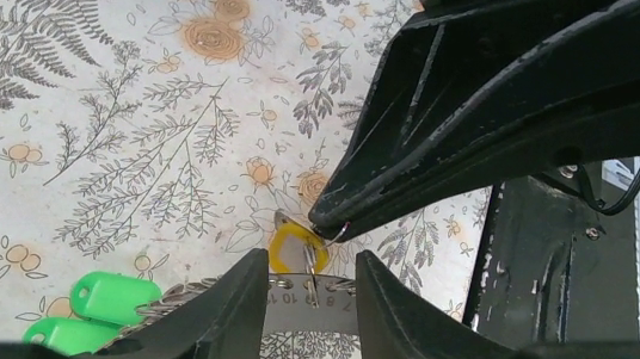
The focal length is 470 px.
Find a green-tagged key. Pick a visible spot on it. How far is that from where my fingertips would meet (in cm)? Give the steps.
Where the fingertips would meet: at (308, 257), depth ≈ 14.9 cm
Green-tagged key: at (106, 297), depth ≈ 21.6 cm
Forward = object depth - fingertip depth = 21.6 - 14.9 = 6.7 cm
Right of the fingertips ≈ -9.6 cm
Down from the fingertips ≈ 2.7 cm
Total distance = √(forward² + right² + down²) = √(6.7² + (-9.6)² + 2.7²) = 12.0 cm
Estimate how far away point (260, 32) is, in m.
0.356
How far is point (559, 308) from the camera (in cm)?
30.5
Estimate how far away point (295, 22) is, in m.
0.375
